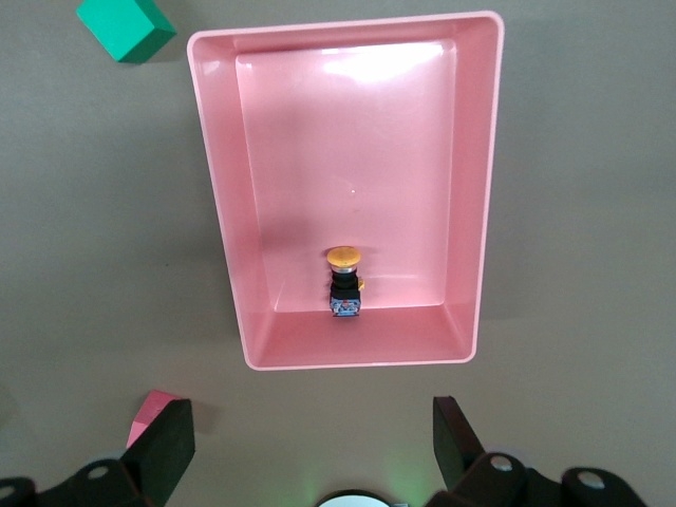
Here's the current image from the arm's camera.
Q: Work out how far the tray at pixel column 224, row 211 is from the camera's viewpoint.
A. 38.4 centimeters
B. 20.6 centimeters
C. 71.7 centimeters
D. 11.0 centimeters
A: A
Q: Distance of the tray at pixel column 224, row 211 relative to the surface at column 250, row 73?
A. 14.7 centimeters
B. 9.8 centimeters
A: A
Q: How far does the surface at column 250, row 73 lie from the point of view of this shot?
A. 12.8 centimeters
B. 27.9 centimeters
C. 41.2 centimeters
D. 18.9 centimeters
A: C
